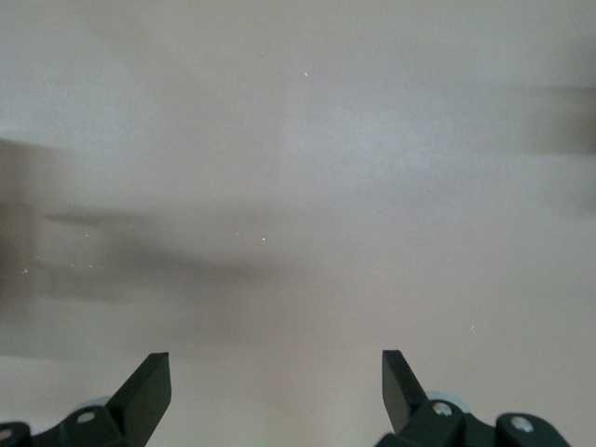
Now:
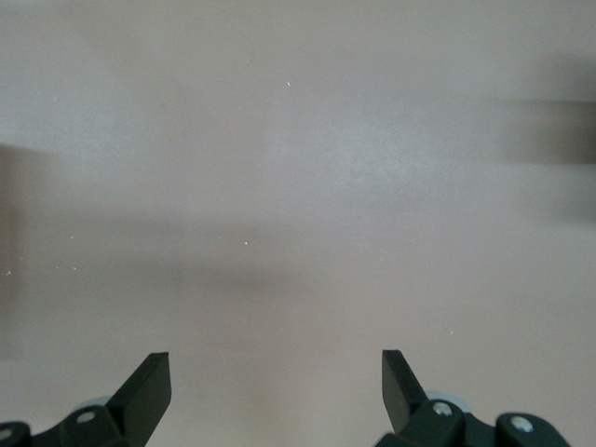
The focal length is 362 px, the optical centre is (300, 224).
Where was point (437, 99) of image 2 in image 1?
[460, 88]
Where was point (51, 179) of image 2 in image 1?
[64, 176]
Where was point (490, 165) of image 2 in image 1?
[515, 156]
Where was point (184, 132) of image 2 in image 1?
[199, 126]
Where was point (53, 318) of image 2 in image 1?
[70, 316]
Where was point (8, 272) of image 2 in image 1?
[24, 270]
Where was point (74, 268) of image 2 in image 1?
[90, 266]
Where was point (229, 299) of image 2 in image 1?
[247, 296]
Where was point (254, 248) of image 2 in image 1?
[272, 244]
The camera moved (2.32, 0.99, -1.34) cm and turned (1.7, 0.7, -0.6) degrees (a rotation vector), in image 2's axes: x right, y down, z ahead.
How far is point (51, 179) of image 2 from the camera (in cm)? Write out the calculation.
Match in image 1: (64, 176)
Lens distortion: small
Without the rotation = (64, 176) rotated by (-1.7, -0.7, 0.6) degrees = (59, 184)
Disparity in x = 59 − 51 = 8 px, too small to triangulate
Depth ≈ 62.3 cm
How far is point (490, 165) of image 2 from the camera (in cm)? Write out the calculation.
Match in image 1: (515, 156)
Lens distortion: small
Without the rotation = (515, 156) rotated by (-1.7, -0.7, 0.6) degrees = (509, 170)
Disparity in x = 509 − 490 = 19 px
Pixels from centre = 509 − 300 = 209 px
Depth = (focal length × move right − pixels from centre × move ahead) ÷ disparity = (362 × 2.32 − 209 × (-1.34)) ÷ 19 = (839.84 − (-280.06)) ÷ 19 = 1119.9 ÷ 19 = 58.9 cm
